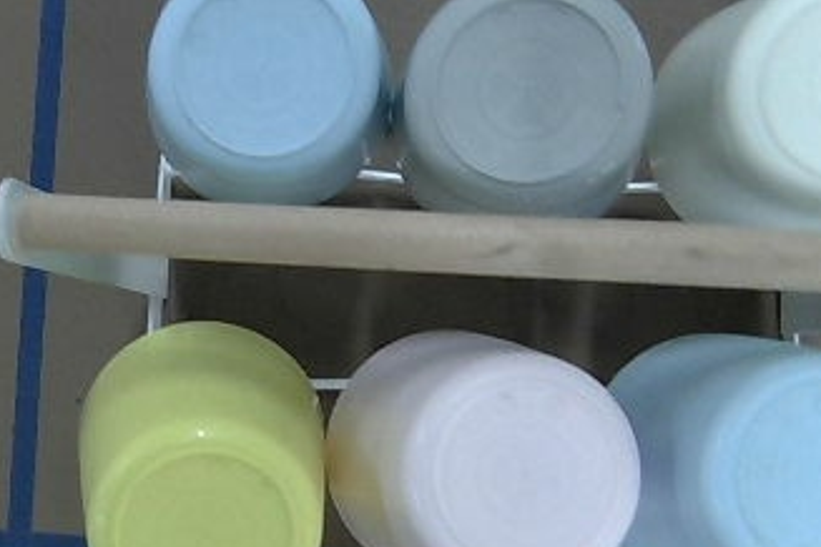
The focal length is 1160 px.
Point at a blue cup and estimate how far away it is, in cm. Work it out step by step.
Position in the image: (269, 66)
Edge pixels: (149, 76), (387, 76)
Span in pixels = 387 - 149 = 238 px
Real span: about 5.9 cm
Distance = focal length * real span / span in pixels = 1160 * 5.9 / 238 = 28.8 cm
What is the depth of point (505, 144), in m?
0.275
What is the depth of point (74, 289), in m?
0.454
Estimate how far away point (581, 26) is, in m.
0.270
